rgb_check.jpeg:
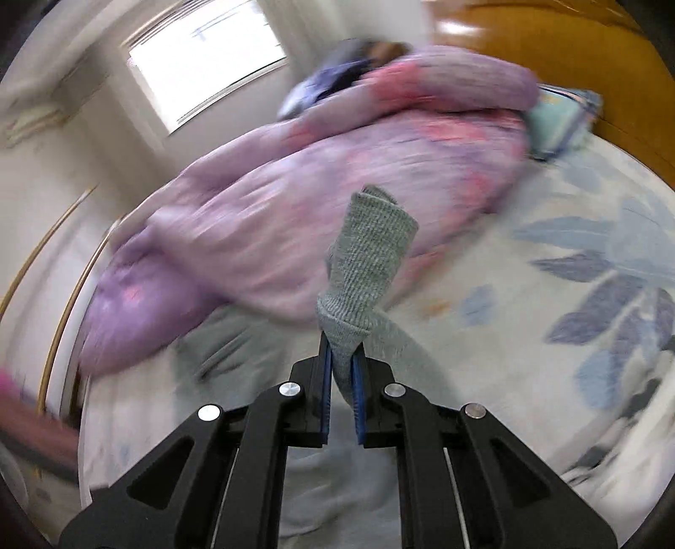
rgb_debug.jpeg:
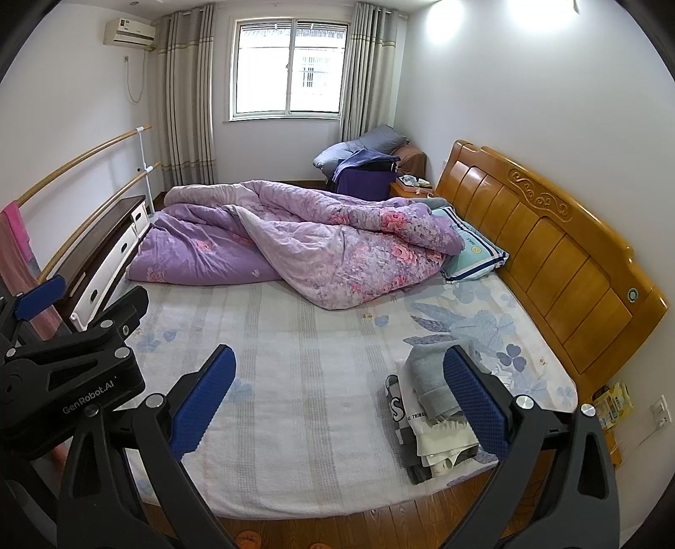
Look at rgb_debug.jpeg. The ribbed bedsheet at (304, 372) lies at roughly 81.3 cm from the camera.
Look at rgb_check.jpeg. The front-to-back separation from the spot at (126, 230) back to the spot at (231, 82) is 121.7 cm.
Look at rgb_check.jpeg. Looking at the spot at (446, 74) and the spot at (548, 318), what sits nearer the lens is the spot at (548, 318).
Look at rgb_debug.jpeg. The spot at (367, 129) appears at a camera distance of 293.7 cm.
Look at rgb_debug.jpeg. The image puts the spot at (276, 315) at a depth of 98.9 cm.
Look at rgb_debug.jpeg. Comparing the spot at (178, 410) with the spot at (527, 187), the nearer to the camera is the spot at (178, 410).
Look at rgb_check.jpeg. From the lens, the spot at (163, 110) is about 187.6 cm away.
